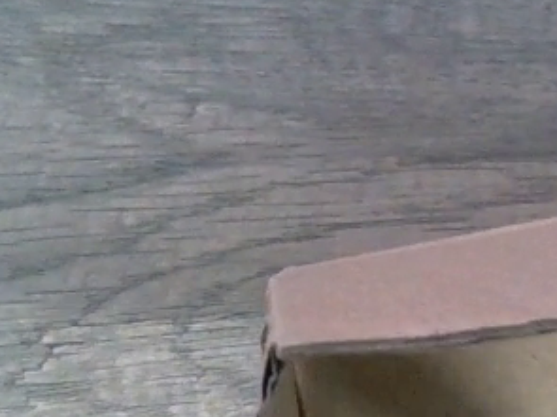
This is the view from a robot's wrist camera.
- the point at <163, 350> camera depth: 197 mm
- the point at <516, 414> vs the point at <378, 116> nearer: the point at <516, 414>
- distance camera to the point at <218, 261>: 200 mm
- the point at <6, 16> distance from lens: 213 mm
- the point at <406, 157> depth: 203 mm
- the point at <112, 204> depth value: 204 mm
